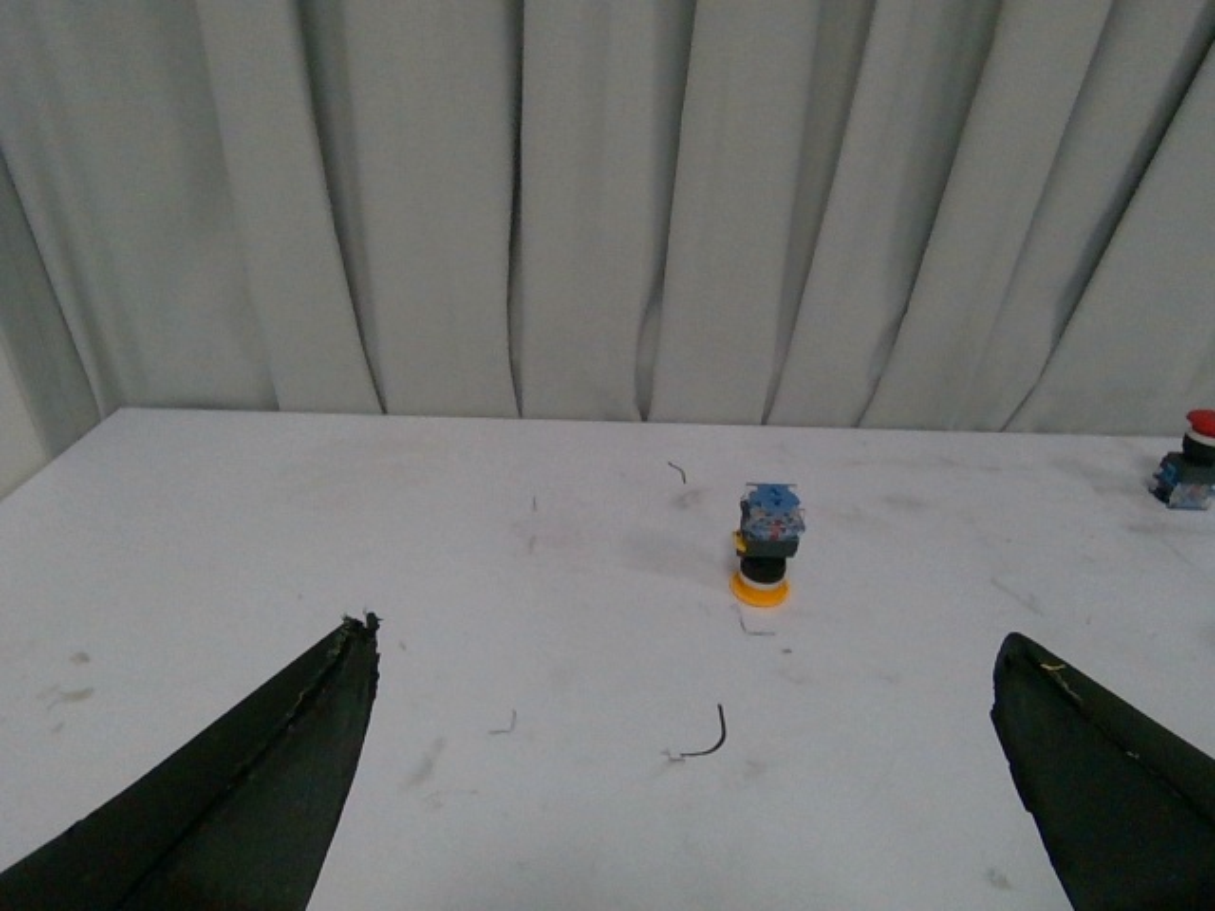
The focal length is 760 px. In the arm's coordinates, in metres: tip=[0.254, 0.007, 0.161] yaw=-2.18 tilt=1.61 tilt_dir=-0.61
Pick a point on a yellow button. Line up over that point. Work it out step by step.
Yellow button: pixel (766, 549)
Where the gripper would land: below the picture
Gap right in the picture ≈ 0.099 m
Gap up in the picture ≈ 0.311 m
Picture right, in the arm's axes = (cos(yaw), sin(yaw)) = (cos(-2.18), sin(-2.18)) = (-0.572, -0.820)
Picture up, in the arm's axes = (-sin(yaw), cos(yaw)) = (0.820, -0.572)
Move = gap right * picture right + gap up * picture up = 0.099 * (-0.572, -0.820) + 0.311 * (0.820, -0.572) = (0.198, -0.259) m
New position = tip + move = (0.254, 0.007) + (0.198, -0.259) = (0.452, -0.252) m
Distance to move = sqrt(0.198^2 + (-0.259)^2) = 0.326 m
Lined up already (within 0.02 m)? 0.326 >= 0.02, so no
